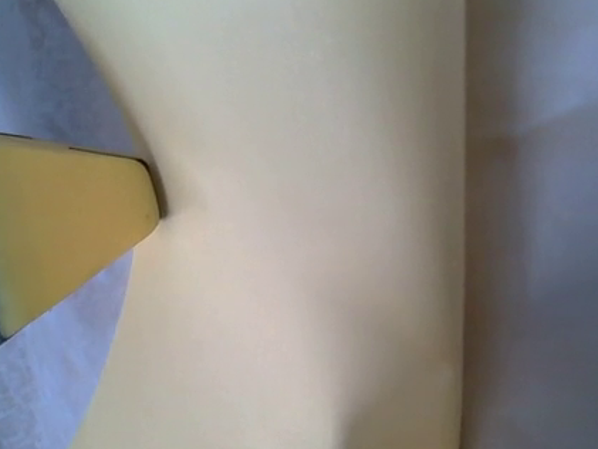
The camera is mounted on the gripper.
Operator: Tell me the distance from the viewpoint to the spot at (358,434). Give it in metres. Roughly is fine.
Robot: 0.08 metres
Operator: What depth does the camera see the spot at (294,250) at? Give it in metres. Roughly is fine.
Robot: 0.09 metres
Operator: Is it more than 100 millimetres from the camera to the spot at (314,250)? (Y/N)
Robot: N
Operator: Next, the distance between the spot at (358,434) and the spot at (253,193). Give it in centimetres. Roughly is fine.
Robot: 4 centimetres
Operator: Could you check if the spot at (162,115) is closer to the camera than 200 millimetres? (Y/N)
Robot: Y
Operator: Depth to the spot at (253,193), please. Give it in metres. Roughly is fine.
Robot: 0.10 metres
